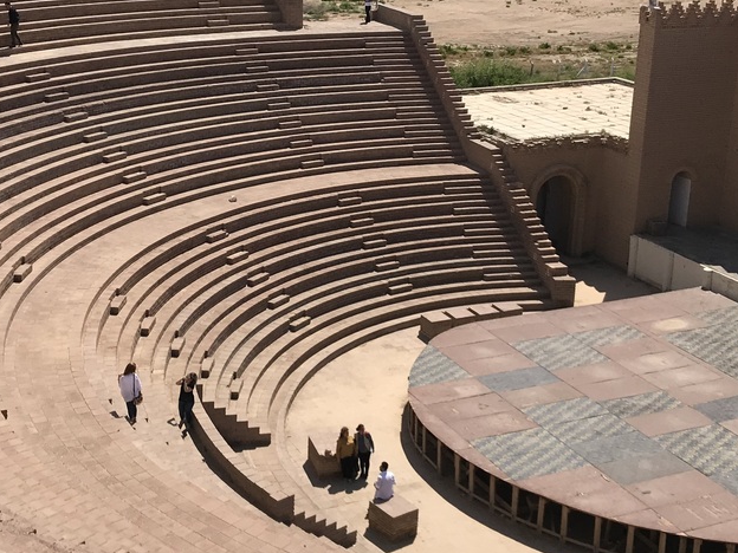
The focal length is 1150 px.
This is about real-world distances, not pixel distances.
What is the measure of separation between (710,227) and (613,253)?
241 cm

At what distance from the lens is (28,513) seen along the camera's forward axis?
35.5ft

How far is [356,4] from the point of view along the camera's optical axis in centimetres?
4924

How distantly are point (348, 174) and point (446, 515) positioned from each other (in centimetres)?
1045

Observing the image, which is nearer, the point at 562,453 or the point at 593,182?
the point at 562,453

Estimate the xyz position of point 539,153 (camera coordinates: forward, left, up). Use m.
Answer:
(27.54, -4.08, 2.96)

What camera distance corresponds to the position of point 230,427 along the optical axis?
682 inches

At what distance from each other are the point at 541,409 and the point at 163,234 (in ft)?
25.2

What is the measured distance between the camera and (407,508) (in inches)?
648

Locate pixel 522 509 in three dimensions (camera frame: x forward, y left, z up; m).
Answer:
(16.96, -2.23, -3.40)

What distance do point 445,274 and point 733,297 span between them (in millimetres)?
5963

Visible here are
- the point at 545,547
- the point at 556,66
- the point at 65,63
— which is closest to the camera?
the point at 545,547

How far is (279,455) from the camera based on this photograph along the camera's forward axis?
17.6m

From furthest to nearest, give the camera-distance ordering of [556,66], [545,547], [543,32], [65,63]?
1. [543,32]
2. [556,66]
3. [65,63]
4. [545,547]

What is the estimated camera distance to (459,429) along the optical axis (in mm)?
18266

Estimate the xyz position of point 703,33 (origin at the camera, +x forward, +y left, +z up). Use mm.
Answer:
(26640, -7733, 5631)

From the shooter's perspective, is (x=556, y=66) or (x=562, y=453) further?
(x=556, y=66)

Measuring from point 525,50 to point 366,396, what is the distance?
30.1 m

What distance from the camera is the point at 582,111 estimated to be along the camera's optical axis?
31216 mm

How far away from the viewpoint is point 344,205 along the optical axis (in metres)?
24.7

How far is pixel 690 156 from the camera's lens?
27.5 metres

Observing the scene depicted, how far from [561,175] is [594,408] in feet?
33.6
